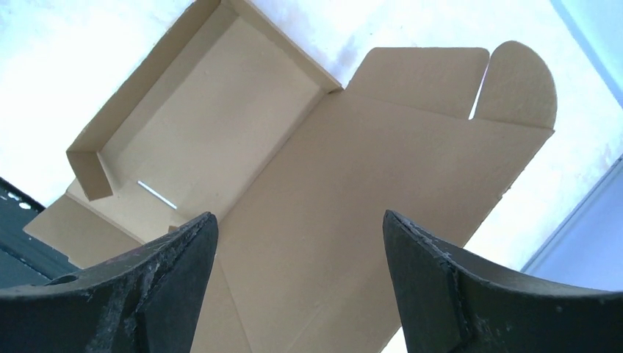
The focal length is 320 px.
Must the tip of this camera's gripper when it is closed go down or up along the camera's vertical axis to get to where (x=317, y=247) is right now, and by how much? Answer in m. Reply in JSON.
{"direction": "down", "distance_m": 0.038}

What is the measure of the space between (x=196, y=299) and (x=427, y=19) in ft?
1.572

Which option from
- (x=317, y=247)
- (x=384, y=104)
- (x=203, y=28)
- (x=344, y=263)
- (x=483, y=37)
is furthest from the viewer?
(x=483, y=37)

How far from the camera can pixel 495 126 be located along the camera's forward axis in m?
0.210

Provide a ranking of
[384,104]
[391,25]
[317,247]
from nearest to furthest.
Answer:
[317,247]
[384,104]
[391,25]

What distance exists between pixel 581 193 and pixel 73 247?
782 mm

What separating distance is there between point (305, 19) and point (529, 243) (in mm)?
520

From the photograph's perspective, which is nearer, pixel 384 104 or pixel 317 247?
pixel 317 247

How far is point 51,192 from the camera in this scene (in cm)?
39.7

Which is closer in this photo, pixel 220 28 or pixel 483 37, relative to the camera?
pixel 220 28

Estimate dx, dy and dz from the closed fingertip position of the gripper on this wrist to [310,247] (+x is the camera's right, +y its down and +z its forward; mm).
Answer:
(3, 39, 127)

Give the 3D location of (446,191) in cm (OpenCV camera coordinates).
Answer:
(8.8, 0.8, 20.8)

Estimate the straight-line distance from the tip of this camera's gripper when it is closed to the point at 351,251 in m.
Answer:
0.102

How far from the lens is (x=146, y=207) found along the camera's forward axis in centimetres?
42.1

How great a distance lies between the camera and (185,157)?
1.376 feet

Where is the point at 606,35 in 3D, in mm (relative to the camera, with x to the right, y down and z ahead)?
(466, -226, 498)

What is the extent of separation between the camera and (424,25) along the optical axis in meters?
0.453

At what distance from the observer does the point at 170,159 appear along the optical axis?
1.366ft

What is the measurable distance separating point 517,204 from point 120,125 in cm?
61.3

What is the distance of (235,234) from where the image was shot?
0.385 meters

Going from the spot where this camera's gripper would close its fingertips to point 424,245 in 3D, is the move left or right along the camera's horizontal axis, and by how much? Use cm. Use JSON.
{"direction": "right", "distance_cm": 4.2}

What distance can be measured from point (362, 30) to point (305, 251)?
0.322 m

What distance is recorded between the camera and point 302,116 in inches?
17.34

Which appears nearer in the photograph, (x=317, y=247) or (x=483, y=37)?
(x=317, y=247)

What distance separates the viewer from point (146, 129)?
40.5cm

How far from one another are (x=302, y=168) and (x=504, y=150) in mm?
211

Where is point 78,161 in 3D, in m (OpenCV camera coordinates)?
(-0.261, -0.019, 0.353)
